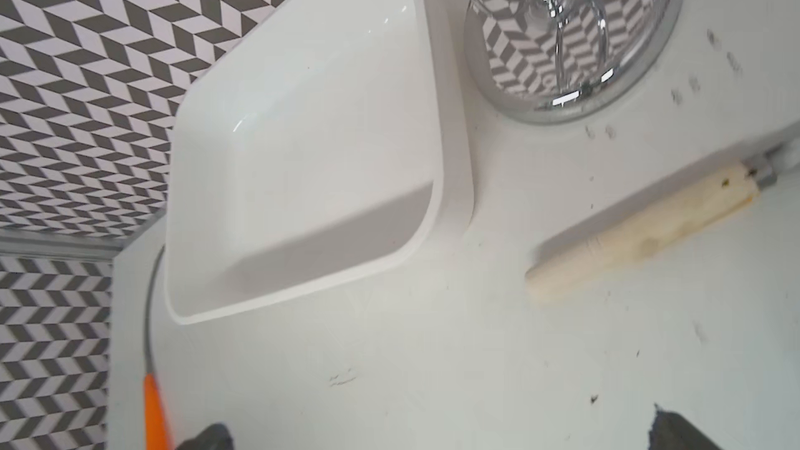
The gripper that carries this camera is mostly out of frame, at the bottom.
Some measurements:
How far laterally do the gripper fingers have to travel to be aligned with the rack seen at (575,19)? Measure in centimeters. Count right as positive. 10.0
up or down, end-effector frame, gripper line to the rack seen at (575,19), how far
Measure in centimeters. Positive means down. -6.5
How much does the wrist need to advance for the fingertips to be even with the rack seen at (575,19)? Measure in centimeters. 22.3
